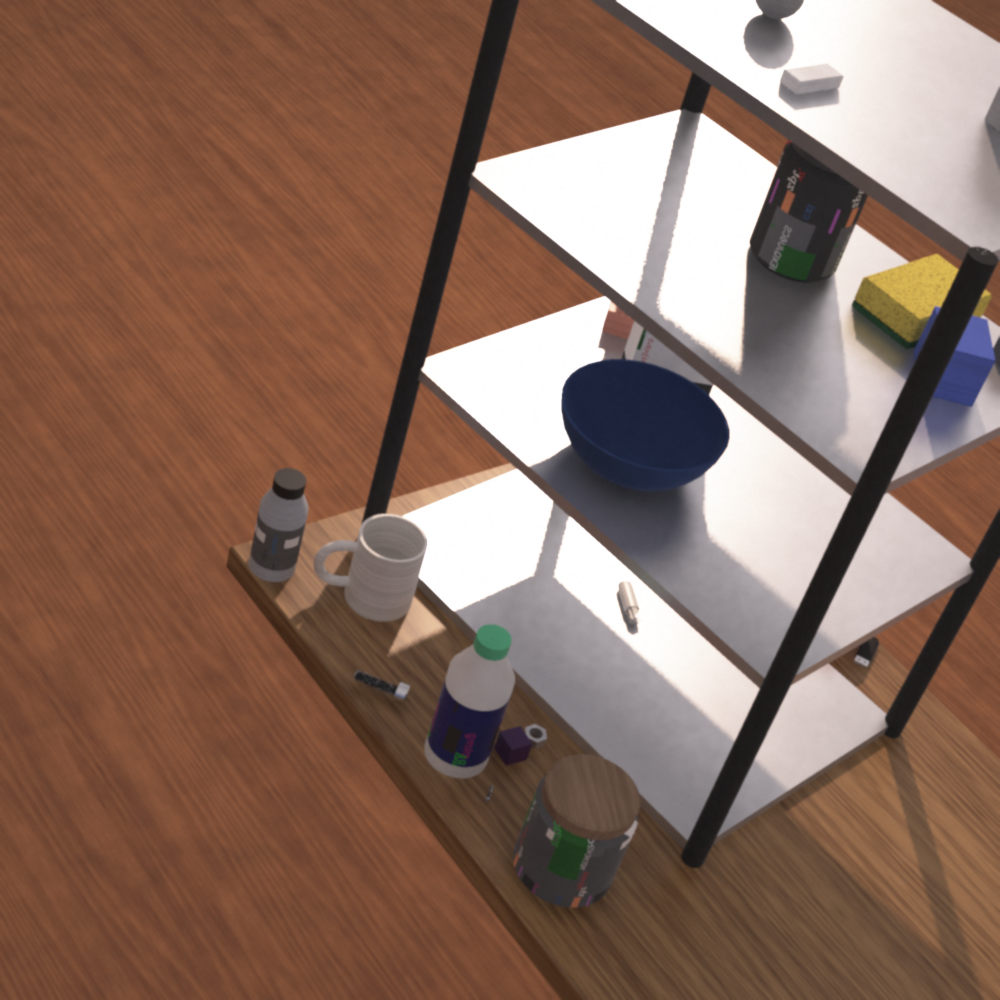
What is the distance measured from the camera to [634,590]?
1831 millimetres

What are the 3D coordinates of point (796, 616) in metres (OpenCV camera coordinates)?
(0.228, 0.090, 1.408)

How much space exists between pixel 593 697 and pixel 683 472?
0.870 feet

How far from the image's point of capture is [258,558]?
1.726 m

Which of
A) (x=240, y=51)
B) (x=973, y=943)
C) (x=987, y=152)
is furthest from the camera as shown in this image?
(x=240, y=51)

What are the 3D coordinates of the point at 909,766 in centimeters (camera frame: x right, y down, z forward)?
(39.2, 25.5, 175.2)

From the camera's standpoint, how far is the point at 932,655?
1704 millimetres

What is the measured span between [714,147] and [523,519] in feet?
1.418

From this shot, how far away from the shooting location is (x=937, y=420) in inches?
55.98

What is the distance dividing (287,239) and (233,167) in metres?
0.255

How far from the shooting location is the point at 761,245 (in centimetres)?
152.4

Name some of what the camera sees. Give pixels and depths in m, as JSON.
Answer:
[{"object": "plug", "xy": [629, 602], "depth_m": 1.797}, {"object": "sponge", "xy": [908, 297], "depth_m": 1.493}]

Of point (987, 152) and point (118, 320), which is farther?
point (118, 320)

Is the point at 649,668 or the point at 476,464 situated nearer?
the point at 649,668

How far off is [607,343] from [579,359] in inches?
1.81

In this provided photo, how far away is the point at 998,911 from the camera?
1640 millimetres

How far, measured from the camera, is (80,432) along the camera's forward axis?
2.976 meters

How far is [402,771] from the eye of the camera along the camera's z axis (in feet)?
5.271
